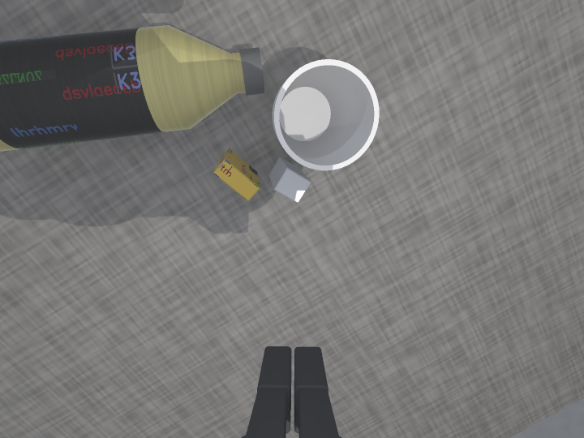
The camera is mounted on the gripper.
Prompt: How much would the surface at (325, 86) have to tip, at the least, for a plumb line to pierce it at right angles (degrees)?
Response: 83

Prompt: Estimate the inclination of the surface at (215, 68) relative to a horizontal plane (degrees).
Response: 30

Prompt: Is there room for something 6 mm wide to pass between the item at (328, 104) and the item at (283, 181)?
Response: Yep.

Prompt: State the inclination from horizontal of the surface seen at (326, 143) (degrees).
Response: 83

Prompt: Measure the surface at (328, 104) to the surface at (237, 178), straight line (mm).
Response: 109

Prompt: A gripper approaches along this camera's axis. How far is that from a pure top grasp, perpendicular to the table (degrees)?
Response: 18

